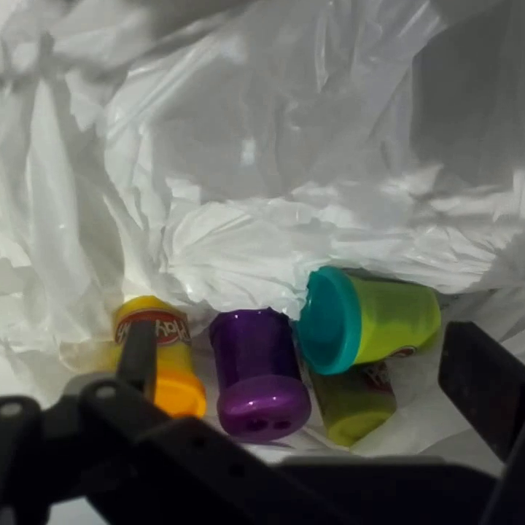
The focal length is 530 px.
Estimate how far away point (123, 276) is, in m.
0.252
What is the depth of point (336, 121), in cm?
20.2
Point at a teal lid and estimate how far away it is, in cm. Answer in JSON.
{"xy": [329, 321], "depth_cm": 24.7}
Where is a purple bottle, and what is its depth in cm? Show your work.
Location: (258, 358)
Endpoints: (248, 310), (269, 442)
Span in pixels = √((269 − 248)² + (442 − 310)²) = 134 px
True span ≈ 6.6 cm
Distance from the camera = focal length × true span ÷ span in pixels = 530 × 6.6 ÷ 134 = 26.1 cm
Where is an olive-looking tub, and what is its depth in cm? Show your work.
Location: (354, 415)
Endpoints: (321, 412), (392, 392)
Span in pixels = √((392 − 321)² + (412 − 392)²) = 74 px
True span ≈ 3.7 cm
Distance from the camera = focal length × true span ÷ span in pixels = 530 × 3.7 ÷ 74 = 26.5 cm
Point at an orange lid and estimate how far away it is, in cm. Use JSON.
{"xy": [179, 394], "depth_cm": 24.2}
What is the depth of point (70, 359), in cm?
25.3
